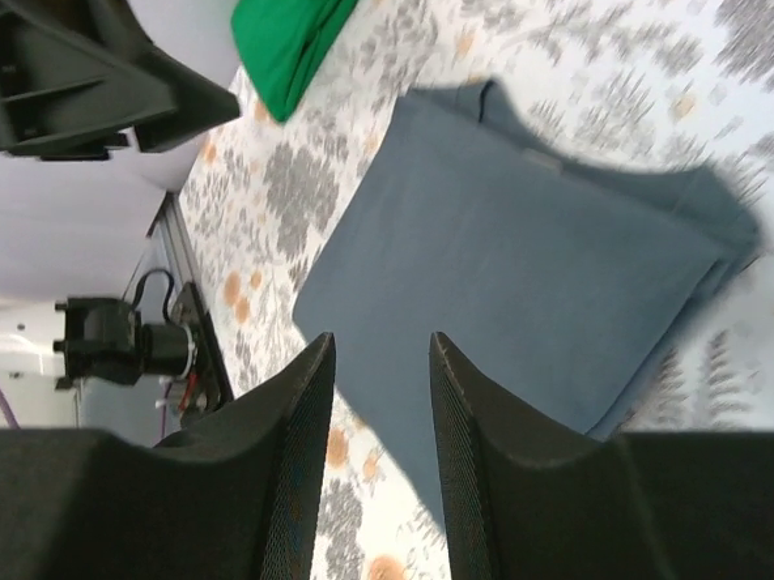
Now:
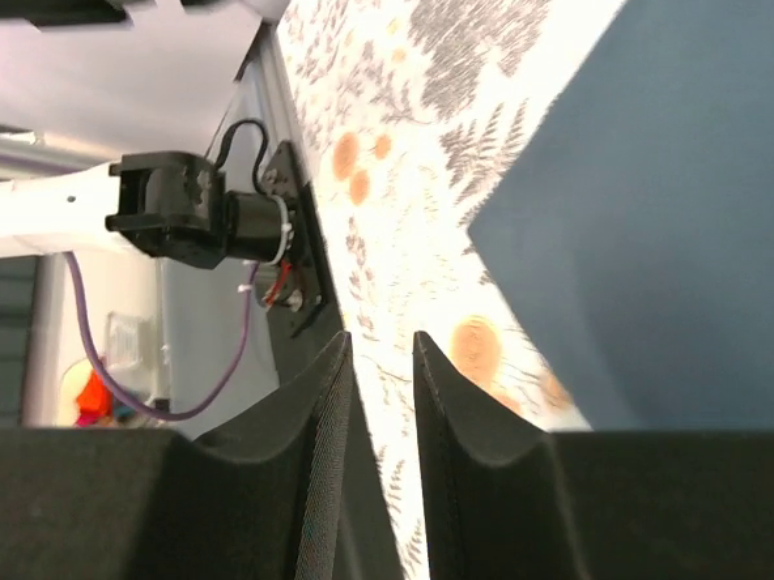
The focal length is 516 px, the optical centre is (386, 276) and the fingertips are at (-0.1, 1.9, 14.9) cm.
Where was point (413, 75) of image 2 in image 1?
[271, 231]
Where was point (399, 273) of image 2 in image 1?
[270, 366]
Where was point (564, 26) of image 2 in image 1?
[344, 203]
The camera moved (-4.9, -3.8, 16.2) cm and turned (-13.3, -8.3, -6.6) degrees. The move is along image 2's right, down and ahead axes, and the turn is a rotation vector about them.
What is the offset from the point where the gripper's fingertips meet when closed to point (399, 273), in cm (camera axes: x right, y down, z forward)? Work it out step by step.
Match in image 1: (270, 366)
Lens distortion: small
With the camera's turn undone = (270, 366) rotated by (13.3, 8.3, 6.6) degrees = (345, 235)
Parallax in x = 345 − 399 = -54 px
Pixels from centre = 345 − 386 = -41 px
Depth = (focal length × move right − pixels from centre × move ahead) / parallax = (516 × (-4.9) − (-41) × 16.2) / (-54) = (-2528.4 − (-664.2)) / (-54) = -1864.2 / (-54) = 34.5 cm
Right of the camera = (x − centre x) × depth / focal length = (399 − 386) × 34.5 / 516 = 0.9 cm
Down from the camera = (y − centre y) × depth / focal length = (273 − 276) × 34.5 / 516 = -0.2 cm
Offset = (right, down, depth) − fingertips = (0.9, -0.2, 34.5) − (-0.1, 1.9, 14.9) = (1.0, -2.1, 19.6) cm
Is that point where the fingertips would close? no
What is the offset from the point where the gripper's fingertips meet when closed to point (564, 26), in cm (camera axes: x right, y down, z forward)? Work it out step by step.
Match in image 1: (344, 203)
Lens distortion: small
With the camera's turn undone = (344, 203) rotated by (13.3, 8.3, 6.6) degrees = (435, 74)
Parallax in x = 435 − 564 = -129 px
Pixels from centre = 435 − 386 = 49 px
Depth = (focal length × move right − pixels from centre × move ahead) / parallax = (516 × (-4.9) − 49 × 16.2) / (-129) = (-2528.4 − 793.8) / (-129) = -3322.2 / (-129) = 25.8 cm
Right of the camera ≈ 9.0 cm
Down from the camera ≈ -12.6 cm
Offset = (right, down, depth) − fingertips = (9.0, -12.6, 25.8) − (-0.1, 1.9, 14.9) = (9.1, -14.5, 10.9) cm
Is that point where the fingertips would close? no
